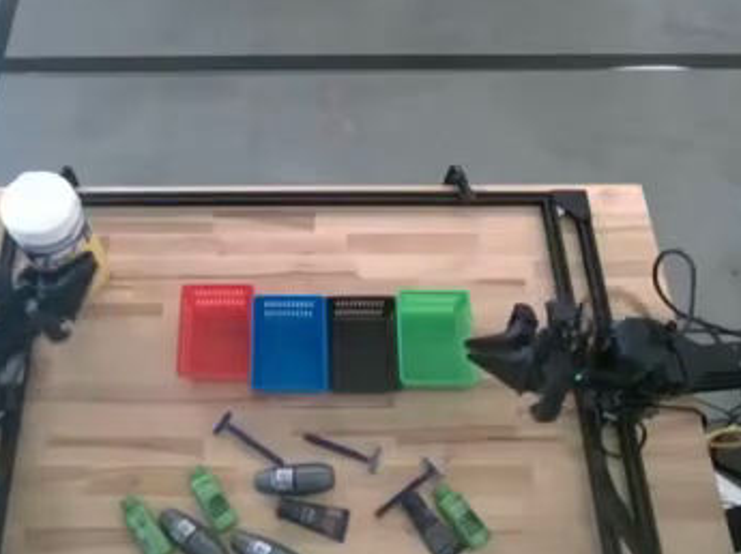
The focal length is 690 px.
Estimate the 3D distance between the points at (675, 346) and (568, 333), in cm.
11.5
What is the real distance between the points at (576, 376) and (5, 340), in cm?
70.4
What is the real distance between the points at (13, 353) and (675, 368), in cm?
81.9
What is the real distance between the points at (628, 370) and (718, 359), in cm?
15.2
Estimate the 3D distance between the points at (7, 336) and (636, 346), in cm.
73.9
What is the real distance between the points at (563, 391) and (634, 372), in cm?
9.6
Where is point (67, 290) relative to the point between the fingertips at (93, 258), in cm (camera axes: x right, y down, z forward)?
-2.1, 4.2, -3.8
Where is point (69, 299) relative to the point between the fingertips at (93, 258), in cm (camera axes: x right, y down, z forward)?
-2.0, 5.2, -3.4
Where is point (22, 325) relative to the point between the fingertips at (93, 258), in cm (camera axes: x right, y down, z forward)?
-7.7, 8.4, -3.8
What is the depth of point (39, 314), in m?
0.78
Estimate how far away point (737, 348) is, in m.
0.86
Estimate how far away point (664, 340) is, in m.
0.78
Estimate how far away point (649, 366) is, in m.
0.77
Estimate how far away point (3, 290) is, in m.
0.82
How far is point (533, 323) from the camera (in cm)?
90.5
